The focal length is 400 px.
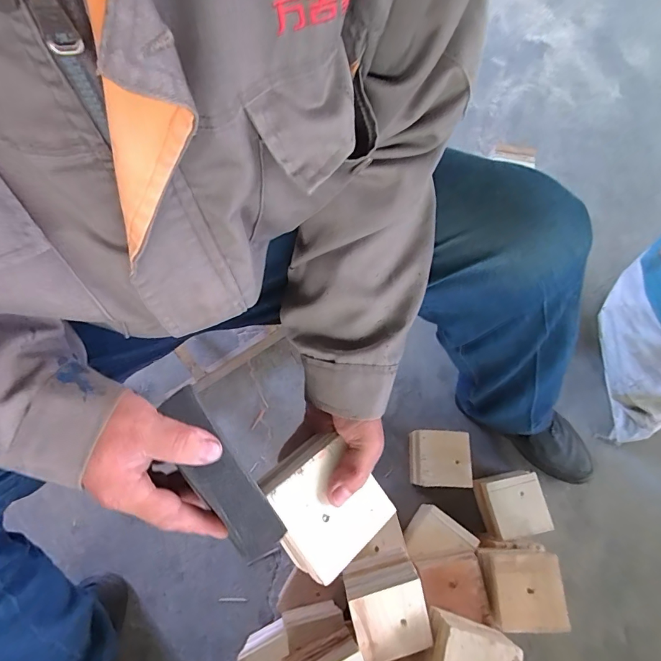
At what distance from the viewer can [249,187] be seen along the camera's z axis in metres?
0.230

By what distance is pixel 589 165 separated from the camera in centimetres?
110.3

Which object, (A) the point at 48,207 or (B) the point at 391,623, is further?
(B) the point at 391,623

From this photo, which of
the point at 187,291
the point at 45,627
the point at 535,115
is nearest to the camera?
the point at 187,291

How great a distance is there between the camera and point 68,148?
186 mm

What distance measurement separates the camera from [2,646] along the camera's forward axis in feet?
1.408

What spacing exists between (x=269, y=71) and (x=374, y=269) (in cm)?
19.6

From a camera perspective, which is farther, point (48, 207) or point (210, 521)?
point (210, 521)

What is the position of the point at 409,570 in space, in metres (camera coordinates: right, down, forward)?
(0.102, 0.310, 0.521)

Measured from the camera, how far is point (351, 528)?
1.176ft

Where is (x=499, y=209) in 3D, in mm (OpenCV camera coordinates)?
(165, -118, 394)

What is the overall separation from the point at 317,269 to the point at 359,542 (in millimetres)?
249

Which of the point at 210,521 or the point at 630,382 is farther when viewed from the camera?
the point at 630,382

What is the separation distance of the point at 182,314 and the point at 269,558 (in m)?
0.583

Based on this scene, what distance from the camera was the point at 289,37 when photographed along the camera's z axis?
19.6cm

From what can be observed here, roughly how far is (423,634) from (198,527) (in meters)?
0.375

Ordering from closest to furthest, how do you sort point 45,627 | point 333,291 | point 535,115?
point 333,291 → point 45,627 → point 535,115

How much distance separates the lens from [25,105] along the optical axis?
0.163m

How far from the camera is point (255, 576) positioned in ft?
2.254

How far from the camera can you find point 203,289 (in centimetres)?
27.8

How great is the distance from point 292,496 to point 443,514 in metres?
0.429

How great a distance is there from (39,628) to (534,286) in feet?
2.207

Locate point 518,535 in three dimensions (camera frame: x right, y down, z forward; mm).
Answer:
(314, 342, 673)
